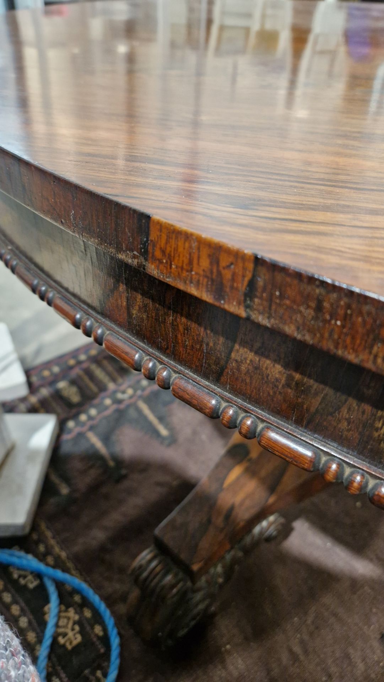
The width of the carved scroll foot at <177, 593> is 0.095 meters.
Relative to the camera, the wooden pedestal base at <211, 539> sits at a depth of 0.717 meters.
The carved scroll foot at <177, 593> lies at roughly 0.729 meters from the camera.
